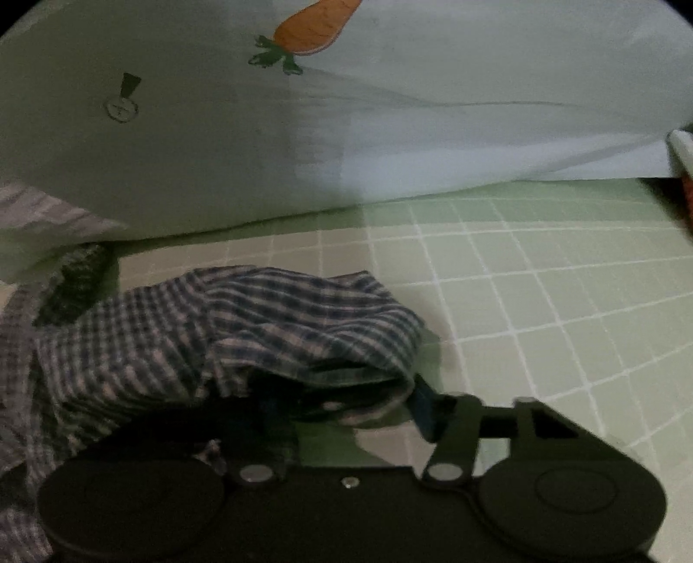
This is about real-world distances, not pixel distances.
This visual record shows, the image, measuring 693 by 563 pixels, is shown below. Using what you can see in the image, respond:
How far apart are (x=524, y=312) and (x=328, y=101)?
18.9cm

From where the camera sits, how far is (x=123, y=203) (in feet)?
0.685

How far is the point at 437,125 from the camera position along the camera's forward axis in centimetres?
21.3

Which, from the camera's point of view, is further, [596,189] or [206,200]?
[596,189]

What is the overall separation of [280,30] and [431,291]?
18.6 cm

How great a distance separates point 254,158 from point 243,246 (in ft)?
0.239

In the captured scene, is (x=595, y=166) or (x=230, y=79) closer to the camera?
(x=230, y=79)

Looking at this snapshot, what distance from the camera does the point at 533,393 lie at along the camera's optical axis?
15.8 cm

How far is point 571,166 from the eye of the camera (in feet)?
0.865

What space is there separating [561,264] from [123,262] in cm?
38.5

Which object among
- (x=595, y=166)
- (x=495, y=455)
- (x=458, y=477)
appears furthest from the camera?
(x=595, y=166)

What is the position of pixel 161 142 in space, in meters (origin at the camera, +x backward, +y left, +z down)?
(-0.176, 0.131, -0.109)

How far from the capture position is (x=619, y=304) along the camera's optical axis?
18.8cm

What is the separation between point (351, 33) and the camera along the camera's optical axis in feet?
0.454

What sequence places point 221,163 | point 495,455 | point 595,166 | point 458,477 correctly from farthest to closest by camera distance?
point 595,166 > point 221,163 > point 495,455 > point 458,477

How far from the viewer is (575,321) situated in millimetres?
184

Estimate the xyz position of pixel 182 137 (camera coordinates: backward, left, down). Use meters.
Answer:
(-0.178, 0.115, -0.110)

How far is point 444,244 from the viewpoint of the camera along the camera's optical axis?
236 mm

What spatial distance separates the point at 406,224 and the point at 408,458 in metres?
0.176

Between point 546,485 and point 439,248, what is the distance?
20.4cm

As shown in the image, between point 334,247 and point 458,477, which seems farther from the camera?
point 334,247

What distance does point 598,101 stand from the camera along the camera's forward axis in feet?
0.599

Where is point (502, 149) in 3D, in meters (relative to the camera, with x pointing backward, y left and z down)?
(-0.241, -0.131, -0.133)
